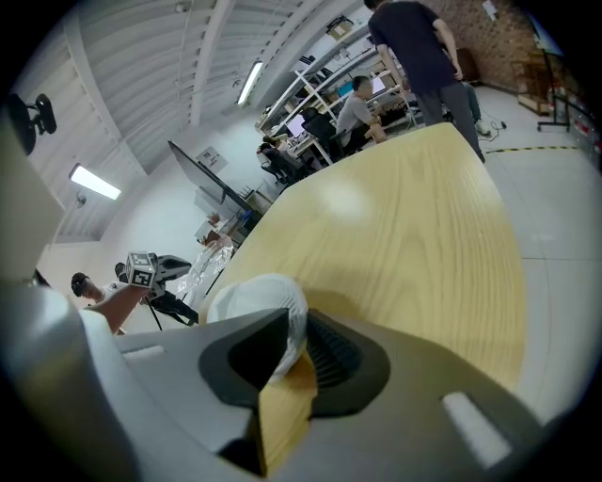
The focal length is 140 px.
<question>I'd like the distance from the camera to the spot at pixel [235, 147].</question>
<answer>Approx. 2.90 metres.</answer>
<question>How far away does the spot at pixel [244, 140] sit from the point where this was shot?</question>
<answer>Approx. 3.02 metres.</answer>
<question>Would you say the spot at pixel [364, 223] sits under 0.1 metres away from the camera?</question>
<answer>No.</answer>
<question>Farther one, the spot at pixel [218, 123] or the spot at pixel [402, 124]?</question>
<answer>The spot at pixel [218, 123].</answer>
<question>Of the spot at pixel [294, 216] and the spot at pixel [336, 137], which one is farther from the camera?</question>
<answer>The spot at pixel [336, 137].</answer>
